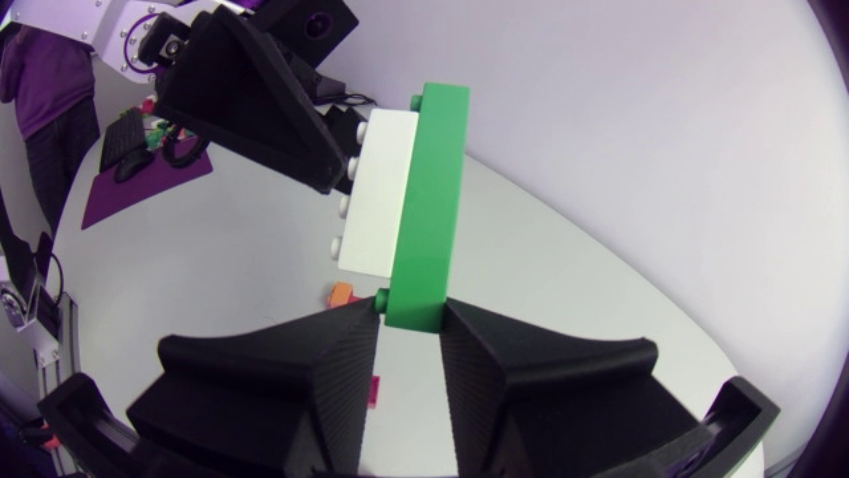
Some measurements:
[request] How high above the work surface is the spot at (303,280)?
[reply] 0.000 metres
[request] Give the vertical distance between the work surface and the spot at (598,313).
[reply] 0.000 metres
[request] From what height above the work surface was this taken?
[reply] 0.314 metres
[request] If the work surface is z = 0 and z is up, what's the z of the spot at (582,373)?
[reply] 0.272 metres
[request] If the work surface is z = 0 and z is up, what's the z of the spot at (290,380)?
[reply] 0.266 metres
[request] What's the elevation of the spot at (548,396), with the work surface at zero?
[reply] 0.267 metres
